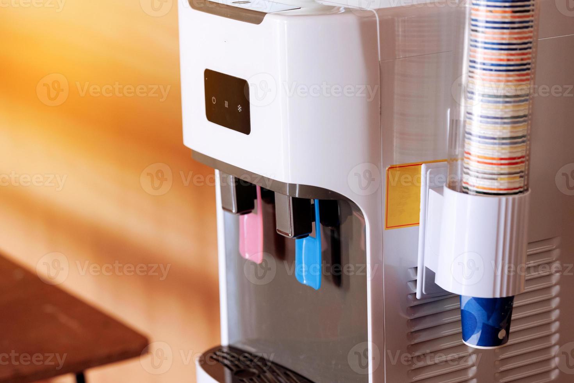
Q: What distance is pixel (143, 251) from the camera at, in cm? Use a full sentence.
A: The camera sees pixel (143, 251) at a depth of 168.8 centimetres.
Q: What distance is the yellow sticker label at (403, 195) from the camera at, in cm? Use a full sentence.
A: The camera sees the yellow sticker label at (403, 195) at a depth of 110.0 centimetres.
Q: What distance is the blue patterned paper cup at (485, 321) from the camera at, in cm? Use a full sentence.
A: The camera sees the blue patterned paper cup at (485, 321) at a depth of 106.8 centimetres.
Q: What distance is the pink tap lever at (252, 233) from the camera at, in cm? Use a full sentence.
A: The camera sees the pink tap lever at (252, 233) at a depth of 128.9 centimetres.
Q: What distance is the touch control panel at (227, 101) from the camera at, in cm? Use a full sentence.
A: The camera sees the touch control panel at (227, 101) at a depth of 114.0 centimetres.
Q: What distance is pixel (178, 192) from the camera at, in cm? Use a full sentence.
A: The camera sees pixel (178, 192) at a depth of 169.4 centimetres.
